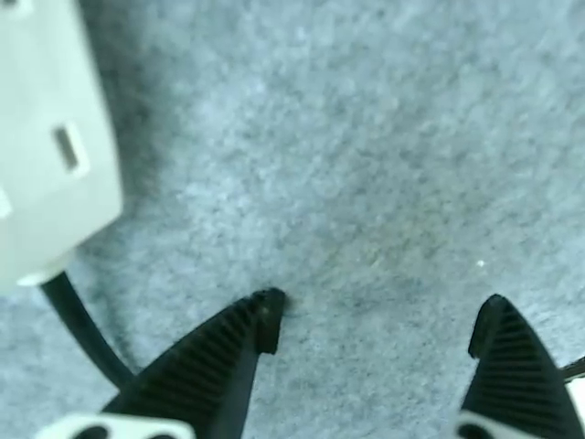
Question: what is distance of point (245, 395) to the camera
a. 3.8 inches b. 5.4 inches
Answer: a

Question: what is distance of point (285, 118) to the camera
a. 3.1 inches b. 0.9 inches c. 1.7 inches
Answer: a

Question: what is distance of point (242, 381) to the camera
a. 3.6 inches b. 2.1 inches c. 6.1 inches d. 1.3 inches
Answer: a

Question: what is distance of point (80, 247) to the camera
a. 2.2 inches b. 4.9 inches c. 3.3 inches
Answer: c

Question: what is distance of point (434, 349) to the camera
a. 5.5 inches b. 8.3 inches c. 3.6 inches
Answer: a

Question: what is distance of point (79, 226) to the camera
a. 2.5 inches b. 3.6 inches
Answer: a

